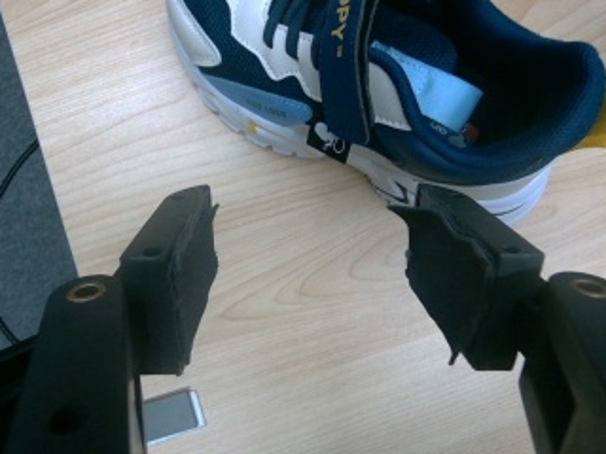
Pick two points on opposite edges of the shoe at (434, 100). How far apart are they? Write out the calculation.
Real size ≈ 18.8 cm
Opposite edges: (182, 59), (590, 126)
Size in the image = √((590 - 182)² + (126 - 59)²) = 413 px
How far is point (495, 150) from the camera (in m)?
0.148
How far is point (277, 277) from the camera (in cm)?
23.4
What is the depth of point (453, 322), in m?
0.088
